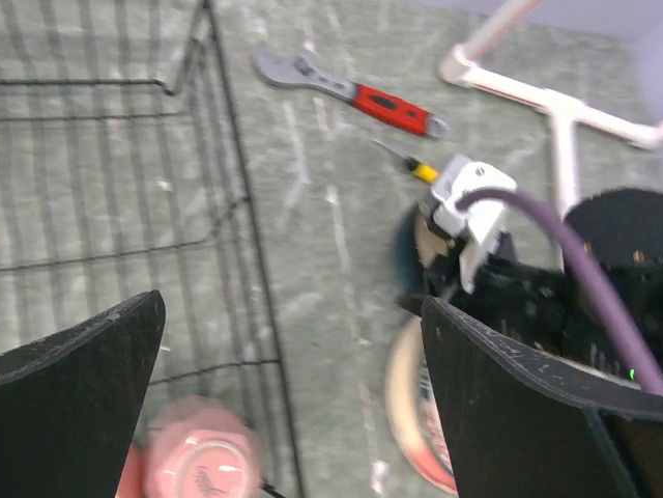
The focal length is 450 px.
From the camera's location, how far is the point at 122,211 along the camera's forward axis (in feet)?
1.365

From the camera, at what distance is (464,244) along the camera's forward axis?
297mm

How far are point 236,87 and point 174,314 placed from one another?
0.259 m

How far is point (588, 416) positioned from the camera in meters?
0.062

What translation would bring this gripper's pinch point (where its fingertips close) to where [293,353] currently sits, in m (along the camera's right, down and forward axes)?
(-0.025, 0.086, 0.297)

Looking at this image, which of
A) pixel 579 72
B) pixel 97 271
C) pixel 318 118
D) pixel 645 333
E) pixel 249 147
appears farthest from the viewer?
pixel 579 72

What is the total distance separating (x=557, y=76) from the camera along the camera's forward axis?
2.325 ft

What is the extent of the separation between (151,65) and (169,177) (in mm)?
127

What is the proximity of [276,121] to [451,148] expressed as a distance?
0.235 m

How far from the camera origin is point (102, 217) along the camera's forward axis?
1.337 feet

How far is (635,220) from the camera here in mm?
227

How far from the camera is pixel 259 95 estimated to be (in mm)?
503

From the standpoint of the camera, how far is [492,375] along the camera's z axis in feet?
0.307

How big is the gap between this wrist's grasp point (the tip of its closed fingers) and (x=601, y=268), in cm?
16.6

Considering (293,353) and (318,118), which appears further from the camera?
(318,118)

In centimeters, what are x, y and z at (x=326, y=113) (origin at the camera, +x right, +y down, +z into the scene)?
(-0.6, -16.0, 53.0)

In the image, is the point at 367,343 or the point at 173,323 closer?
the point at 173,323

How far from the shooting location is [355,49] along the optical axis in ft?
1.872

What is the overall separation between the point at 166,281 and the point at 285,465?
0.206 meters

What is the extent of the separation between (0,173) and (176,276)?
7.09 inches

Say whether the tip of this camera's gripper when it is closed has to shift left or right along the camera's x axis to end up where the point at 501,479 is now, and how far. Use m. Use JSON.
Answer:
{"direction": "right", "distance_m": 0.047}

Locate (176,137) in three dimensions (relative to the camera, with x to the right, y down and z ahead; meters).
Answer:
(-0.160, -0.115, 0.454)

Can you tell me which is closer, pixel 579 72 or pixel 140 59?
pixel 140 59

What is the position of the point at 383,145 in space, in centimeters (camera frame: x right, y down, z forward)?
(6.3, -12.5, 54.9)

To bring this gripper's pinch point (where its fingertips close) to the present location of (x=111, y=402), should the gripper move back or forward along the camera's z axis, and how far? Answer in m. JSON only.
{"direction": "back", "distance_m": 0.040}

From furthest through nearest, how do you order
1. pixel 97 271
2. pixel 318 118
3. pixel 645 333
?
pixel 318 118 → pixel 97 271 → pixel 645 333

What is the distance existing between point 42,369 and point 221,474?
22.5 cm
